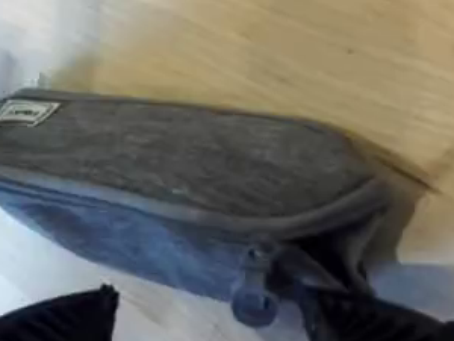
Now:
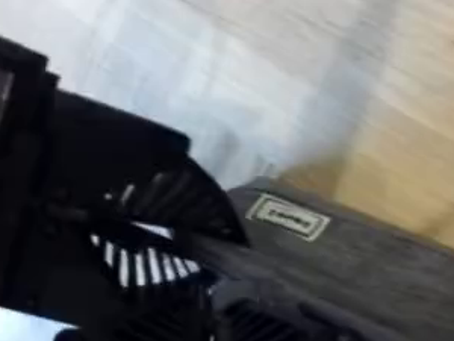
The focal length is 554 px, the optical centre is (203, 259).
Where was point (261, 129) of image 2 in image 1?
[29, 42]
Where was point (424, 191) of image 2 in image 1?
[158, 67]
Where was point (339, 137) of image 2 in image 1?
[87, 33]
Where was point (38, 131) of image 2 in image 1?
out of view
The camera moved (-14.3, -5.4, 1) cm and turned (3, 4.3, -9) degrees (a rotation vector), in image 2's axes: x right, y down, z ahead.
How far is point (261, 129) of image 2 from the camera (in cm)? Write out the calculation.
In image 1: (29, 42)
Lens distortion: small
Without the rotation = (29, 42) rotated by (-3, -4.3, 9) degrees = (21, 42)
Shift in x = 21 - 261 = -240 px
Pixels from centre = 21 - 203 = -182 px
Depth = (focal length · move right - pixels from centre · move ahead) / shift = (554 · (-14.3) - (-182) · 1) / (-240) = (-7922.2 - (-182)) / (-240) = -7740.2 / (-240) = 32.3 cm
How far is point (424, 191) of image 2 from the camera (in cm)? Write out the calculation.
In image 1: (158, 67)
Lens distortion: small
Without the rotation = (158, 67) rotated by (-3, -4.3, 9) degrees = (145, 90)
Shift in x = 145 - 424 = -279 px
Pixels from centre = 145 - 203 = -58 px
Depth = (focal length · move right - pixels from centre · move ahead) / shift = (554 · (-14.3) - (-58) · 1) / (-279) = (-7922.2 - (-58)) / (-279) = -7864.2 / (-279) = 28.2 cm
